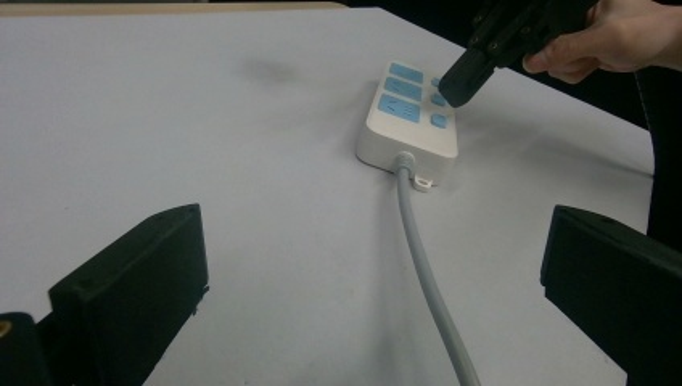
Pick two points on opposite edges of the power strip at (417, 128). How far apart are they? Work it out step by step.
Physical size: about 7.4 cm
Endpoints: (370, 106), (457, 147)
Size in the image = sqrt((457 - 370)^2 + (147 - 106)^2) = 96 px
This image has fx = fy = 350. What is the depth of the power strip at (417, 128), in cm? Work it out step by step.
Depth = focal length * physical size / size in the image = 350 * 7.4 / 96 = 27.0 cm
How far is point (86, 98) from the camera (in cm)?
24.6
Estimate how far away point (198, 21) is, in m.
0.394
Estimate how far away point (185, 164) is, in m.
0.220
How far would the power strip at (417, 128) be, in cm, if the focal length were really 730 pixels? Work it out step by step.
Depth = focal length * physical size / size in the image = 730 * 7.4 / 96 = 56.3 cm
